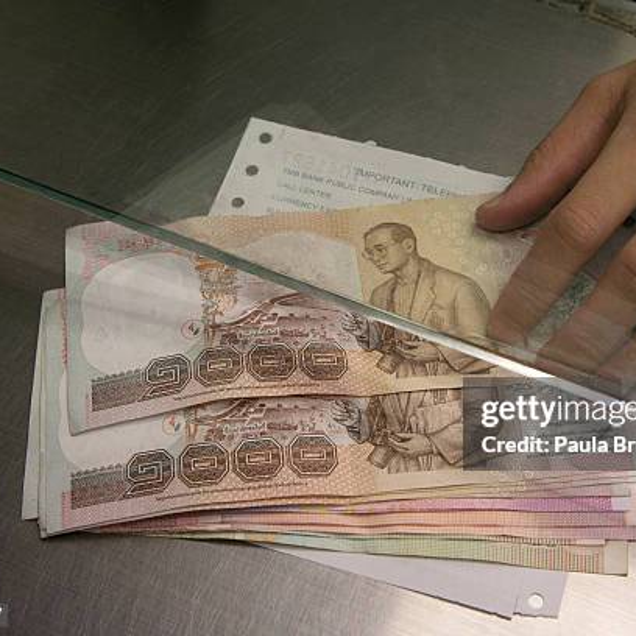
Camera-to-thai banknote at (237, 459) range? Answer: The thai banknote at (237, 459) sits about 388 millimeters away.
How far off is the white paper slip at (378, 183) from whoever took this picture? Answer: Maybe 421 millimeters.
Depth to the stack of banknotes, please. Answer: The camera is 396 millimeters from the stack of banknotes.
Please compute the straight-line distance between the stack of banknotes at (281, 421) and the thai banknote at (237, 459). Answer: Around 16 millimeters.
Please estimate how far the white paper slip at (378, 183) lies from the spot at pixel (281, 56). Answer: Looks like 57 millimeters.
